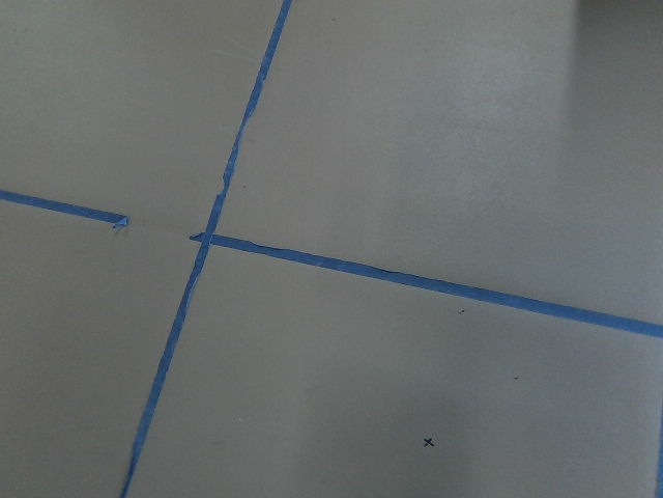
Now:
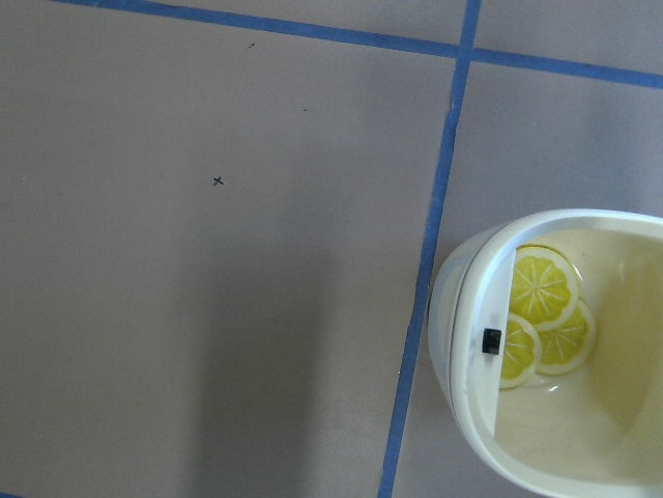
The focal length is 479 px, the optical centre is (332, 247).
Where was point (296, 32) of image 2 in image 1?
[506, 303]
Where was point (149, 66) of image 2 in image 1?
[365, 324]
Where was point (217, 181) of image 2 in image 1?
[427, 442]
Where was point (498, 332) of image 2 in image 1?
out of view
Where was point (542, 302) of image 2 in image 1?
out of view
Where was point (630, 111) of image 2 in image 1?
out of view
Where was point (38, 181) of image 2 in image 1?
[252, 423]
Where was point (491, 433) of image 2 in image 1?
out of view
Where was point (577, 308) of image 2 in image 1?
out of view
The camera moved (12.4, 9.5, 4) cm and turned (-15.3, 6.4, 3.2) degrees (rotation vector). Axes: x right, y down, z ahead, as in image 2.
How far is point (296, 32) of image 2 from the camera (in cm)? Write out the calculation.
Match in image 1: (506, 303)
Lens distortion: small
Without the rotation = (506, 303) rotated by (15.3, -6.4, -3.2) degrees = (448, 166)
Disparity in x = 448 − 296 = 152 px
Pixels from centre = 448 − 332 = 116 px
Depth = (focal length × move right − pixels from centre × move ahead) / disparity = (479 × 12.4 − 116 × 4) / 152 = (5939.6 − 464) / 152 = 5475.6 / 152 = 36.0 cm
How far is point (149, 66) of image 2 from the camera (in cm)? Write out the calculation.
Match in image 1: (365, 324)
Lens distortion: small
Without the rotation = (365, 324) rotated by (15.3, -6.4, -3.2) degrees = (312, 195)
Disparity in x = 312 − 149 = 163 px
Pixels from centre = 312 − 332 = -20 px
Depth = (focal length × move right − pixels from centre × move ahead) / disparity = (479 × 12.4 − (-20) × 4) / 163 = (5939.6 − (-80)) / 163 = 6019.6 / 163 = 36.9 cm
